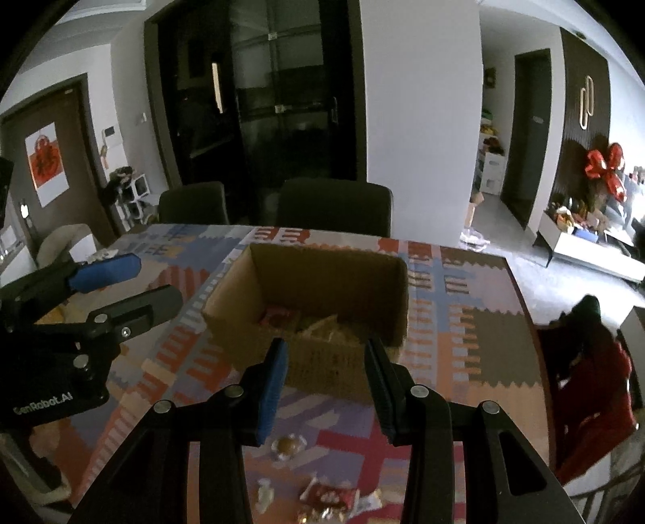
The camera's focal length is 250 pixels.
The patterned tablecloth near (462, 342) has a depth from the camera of thirty-seven centimetres.
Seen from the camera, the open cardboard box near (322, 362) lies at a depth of twenty-six centimetres.
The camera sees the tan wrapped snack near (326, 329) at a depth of thirty-nine centimetres.
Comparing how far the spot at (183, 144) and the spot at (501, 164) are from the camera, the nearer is the spot at (183, 144).
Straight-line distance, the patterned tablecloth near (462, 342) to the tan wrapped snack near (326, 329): twenty-four centimetres.
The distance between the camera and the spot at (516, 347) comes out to thirty-five centimetres.
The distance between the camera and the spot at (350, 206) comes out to sixty-nine centimetres.
